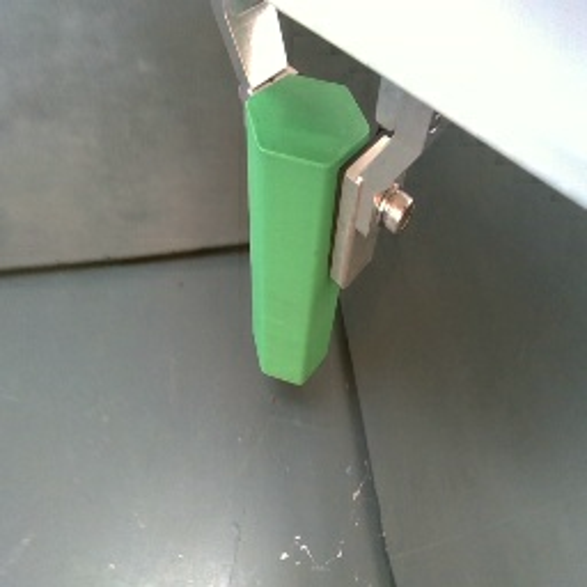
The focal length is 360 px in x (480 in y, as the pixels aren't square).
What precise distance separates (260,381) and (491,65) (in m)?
0.176

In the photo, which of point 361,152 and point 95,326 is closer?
point 361,152

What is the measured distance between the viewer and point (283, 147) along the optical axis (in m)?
0.116

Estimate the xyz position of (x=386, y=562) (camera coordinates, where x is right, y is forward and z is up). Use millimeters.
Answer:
(48, 172, -97)

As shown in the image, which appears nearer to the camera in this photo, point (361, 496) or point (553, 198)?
point (553, 198)

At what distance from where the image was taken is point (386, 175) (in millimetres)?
109

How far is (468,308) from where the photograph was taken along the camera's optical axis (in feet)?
0.565

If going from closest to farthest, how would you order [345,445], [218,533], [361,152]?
[361,152] → [218,533] → [345,445]

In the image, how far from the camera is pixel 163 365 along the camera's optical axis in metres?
0.220

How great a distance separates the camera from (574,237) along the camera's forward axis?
0.491 ft

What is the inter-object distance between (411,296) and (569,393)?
0.257ft

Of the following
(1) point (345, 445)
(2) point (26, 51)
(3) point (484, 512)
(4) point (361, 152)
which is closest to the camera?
(4) point (361, 152)

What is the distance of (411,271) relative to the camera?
20.2 cm

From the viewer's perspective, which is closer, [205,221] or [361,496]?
[361,496]

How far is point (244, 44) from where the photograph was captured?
0.126 metres

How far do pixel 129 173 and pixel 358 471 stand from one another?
203mm

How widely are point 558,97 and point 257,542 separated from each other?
17.4 cm

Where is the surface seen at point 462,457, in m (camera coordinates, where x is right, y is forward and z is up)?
(0.076, 0.155, -0.053)

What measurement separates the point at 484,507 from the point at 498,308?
0.213 feet

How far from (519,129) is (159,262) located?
23.6 centimetres

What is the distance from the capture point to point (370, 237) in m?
0.133

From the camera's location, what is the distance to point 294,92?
131 mm

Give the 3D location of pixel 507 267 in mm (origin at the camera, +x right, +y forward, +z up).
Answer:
(103, 165, 10)
